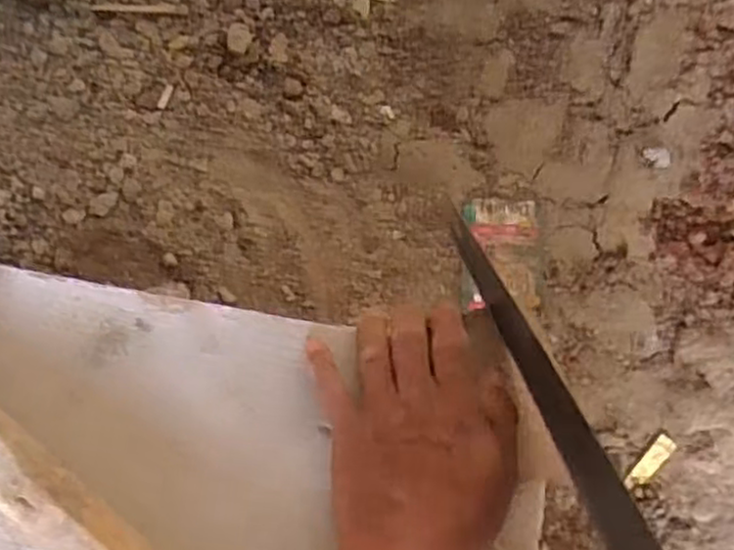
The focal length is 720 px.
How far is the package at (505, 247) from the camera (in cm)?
65.2
